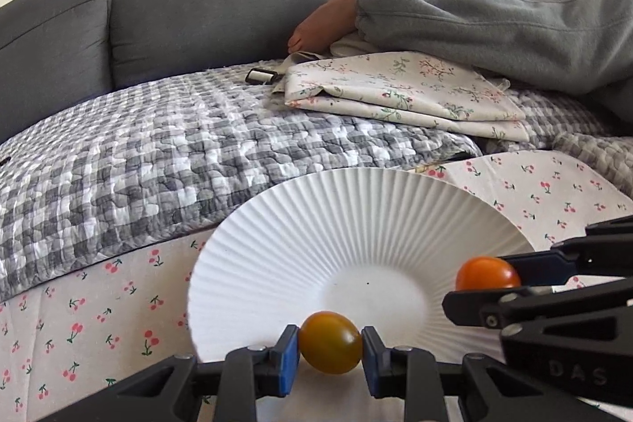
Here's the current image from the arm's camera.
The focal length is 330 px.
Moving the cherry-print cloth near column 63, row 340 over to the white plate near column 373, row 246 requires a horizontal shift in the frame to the right.
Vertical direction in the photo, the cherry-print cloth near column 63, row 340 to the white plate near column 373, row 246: up.
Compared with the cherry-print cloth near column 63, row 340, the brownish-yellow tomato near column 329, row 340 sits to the right in the photo.
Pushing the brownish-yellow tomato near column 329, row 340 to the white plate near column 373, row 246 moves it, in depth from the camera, farther
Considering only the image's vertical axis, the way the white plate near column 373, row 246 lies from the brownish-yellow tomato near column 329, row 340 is up.
